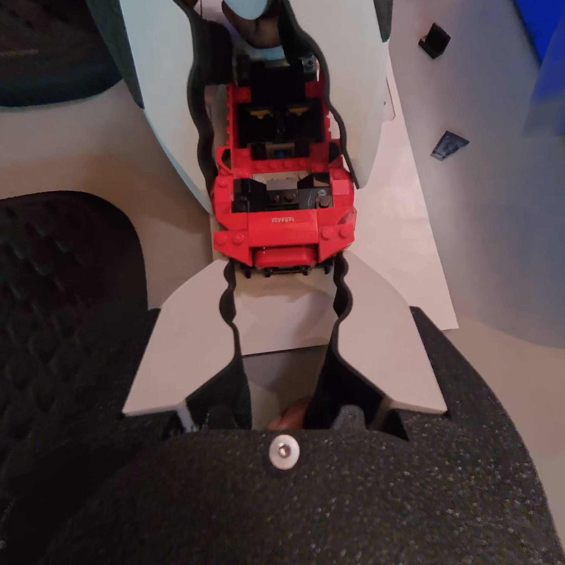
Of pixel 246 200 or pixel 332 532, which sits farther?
pixel 246 200

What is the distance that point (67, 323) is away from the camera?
134 millimetres

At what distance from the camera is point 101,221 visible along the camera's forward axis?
146 millimetres

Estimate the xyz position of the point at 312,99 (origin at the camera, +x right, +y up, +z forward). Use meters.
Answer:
(0.018, 0.107, 0.146)

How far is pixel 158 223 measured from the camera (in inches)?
6.29

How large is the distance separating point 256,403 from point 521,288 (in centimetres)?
15.9

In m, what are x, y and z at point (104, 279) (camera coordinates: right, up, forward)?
(-0.095, 0.002, 0.139)

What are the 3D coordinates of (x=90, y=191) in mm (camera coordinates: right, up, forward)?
(-123, 59, 166)

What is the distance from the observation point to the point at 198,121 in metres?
0.116

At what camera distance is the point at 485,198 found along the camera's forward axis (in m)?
0.148

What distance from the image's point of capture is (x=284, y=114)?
0.147 m

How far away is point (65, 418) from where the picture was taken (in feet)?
0.413

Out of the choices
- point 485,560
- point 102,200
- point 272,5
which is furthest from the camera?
point 102,200

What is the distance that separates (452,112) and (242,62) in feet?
0.441

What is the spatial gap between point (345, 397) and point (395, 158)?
14.7 cm

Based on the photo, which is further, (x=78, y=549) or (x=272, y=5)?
(x=272, y=5)

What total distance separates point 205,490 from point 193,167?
12.6 centimetres

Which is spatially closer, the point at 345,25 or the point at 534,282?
the point at 345,25

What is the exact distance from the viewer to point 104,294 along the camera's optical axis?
0.137 metres

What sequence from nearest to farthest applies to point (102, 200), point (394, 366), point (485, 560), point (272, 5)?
point (485, 560), point (394, 366), point (272, 5), point (102, 200)

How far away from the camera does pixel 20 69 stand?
163mm

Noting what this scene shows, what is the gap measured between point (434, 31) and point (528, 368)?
210 mm
